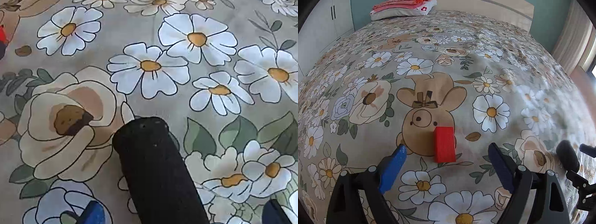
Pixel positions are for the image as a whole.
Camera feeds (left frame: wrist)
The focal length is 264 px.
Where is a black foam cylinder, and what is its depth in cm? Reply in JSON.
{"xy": [167, 201], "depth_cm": 11.7}
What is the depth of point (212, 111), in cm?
18.9
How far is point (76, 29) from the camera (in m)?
0.21
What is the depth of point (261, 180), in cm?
16.5
